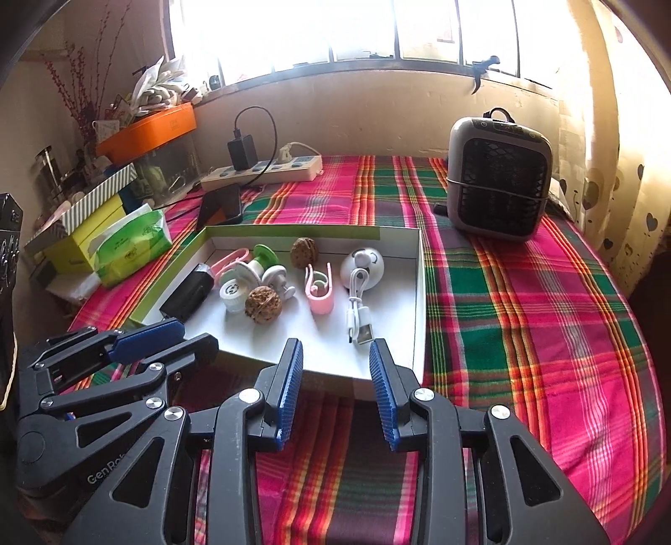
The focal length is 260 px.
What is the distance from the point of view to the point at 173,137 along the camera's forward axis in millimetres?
436

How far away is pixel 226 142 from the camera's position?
552 millimetres

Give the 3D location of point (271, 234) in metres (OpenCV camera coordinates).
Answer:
(-0.065, -0.049, 0.261)

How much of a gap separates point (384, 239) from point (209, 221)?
261 millimetres

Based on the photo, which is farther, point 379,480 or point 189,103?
point 189,103

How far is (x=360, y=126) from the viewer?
1.608 ft

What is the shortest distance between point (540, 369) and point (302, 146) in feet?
1.756

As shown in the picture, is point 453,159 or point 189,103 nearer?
point 453,159

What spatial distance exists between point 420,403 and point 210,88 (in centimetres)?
75.3

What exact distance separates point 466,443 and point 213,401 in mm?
167

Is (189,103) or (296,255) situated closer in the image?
(296,255)

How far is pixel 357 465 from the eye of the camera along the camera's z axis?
0.123 meters

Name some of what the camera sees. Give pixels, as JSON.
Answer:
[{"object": "white cable", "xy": [357, 308]}]

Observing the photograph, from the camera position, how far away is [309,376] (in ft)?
0.462

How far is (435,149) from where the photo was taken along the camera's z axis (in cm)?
48.9

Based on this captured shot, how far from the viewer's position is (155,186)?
0.468m

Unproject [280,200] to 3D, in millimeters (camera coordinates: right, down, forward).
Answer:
(-81, -123, 371)

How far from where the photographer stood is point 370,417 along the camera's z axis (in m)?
0.145
